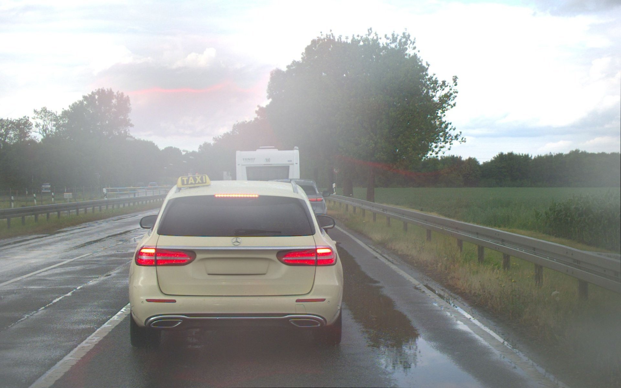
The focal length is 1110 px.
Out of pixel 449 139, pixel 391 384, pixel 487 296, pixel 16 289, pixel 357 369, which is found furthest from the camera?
pixel 449 139

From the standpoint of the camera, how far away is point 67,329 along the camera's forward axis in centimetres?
1113

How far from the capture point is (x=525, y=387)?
8.04 m

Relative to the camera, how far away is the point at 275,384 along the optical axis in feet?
27.2

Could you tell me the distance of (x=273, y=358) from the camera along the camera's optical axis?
352 inches

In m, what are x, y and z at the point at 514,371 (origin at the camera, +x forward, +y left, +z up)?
(8.55, -1.59, -1.39)

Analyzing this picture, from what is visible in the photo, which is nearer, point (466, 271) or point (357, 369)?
point (357, 369)

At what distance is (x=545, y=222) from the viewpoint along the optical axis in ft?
148

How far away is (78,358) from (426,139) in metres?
56.5

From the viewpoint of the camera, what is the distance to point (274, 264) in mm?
8806

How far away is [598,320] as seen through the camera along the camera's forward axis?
10458 millimetres

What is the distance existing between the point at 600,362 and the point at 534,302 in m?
3.21

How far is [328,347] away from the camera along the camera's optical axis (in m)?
8.78

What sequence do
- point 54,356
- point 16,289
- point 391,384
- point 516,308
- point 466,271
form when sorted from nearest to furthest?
1. point 391,384
2. point 54,356
3. point 516,308
4. point 16,289
5. point 466,271

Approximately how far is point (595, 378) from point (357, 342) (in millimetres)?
2432

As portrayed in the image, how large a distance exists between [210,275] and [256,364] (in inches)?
31.5

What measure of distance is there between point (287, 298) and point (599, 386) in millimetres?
2443

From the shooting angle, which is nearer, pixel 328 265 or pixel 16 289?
pixel 328 265

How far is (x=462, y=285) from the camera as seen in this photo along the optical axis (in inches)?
595

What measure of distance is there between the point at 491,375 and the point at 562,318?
95.7 inches

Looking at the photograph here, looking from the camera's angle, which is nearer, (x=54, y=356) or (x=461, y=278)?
(x=54, y=356)

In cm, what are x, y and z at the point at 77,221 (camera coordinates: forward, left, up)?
(4014, 837, -114)

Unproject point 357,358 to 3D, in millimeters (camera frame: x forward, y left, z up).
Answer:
(9074, -402, -1370)
